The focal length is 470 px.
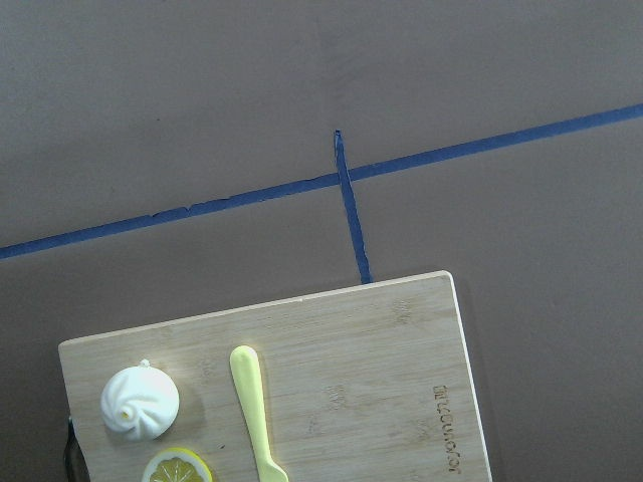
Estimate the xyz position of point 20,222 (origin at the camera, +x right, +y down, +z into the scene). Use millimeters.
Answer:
(-265, -19, 409)

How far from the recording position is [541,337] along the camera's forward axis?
0.374 m

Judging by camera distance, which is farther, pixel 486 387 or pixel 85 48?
pixel 85 48

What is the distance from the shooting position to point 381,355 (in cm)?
36.9

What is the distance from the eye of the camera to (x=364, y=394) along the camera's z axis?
0.370 m

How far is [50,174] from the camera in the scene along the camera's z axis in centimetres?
40.6

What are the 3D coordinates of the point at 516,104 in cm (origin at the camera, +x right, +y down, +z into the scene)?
(15.6, -11.1, 37.3)

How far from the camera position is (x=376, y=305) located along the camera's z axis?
368mm

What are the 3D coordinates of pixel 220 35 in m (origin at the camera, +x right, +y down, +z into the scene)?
(-0.085, -0.175, 0.393)

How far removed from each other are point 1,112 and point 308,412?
0.371 meters

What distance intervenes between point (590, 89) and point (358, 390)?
300mm

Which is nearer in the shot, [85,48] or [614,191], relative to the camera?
[614,191]

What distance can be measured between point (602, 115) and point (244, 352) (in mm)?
339

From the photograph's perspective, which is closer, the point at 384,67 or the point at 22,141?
the point at 384,67

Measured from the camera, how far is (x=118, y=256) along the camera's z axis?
402mm

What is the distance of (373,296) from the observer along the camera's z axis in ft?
1.209

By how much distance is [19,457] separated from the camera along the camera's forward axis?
0.412 metres

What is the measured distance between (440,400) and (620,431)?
14.7cm

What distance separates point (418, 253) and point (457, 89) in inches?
5.34

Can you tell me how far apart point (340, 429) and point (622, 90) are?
34.8 centimetres

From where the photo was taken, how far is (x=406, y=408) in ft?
1.207
